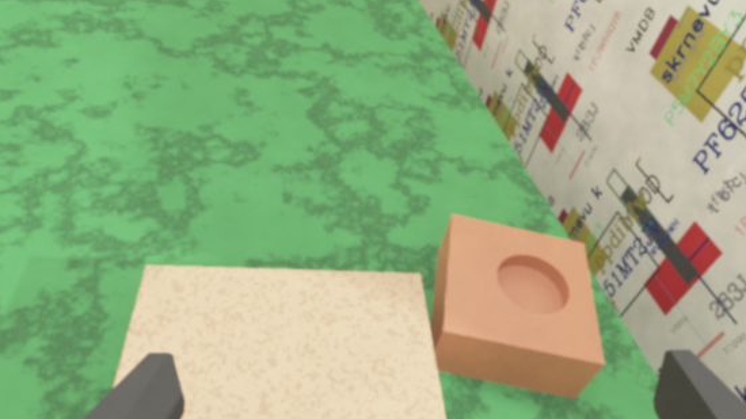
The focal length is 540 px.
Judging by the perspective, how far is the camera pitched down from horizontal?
about 43 deg
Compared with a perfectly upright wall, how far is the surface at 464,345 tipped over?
about 0 deg
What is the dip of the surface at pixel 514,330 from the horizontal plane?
about 0 deg
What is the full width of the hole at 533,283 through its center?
about 4.9 cm
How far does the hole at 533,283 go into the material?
about 1.2 cm
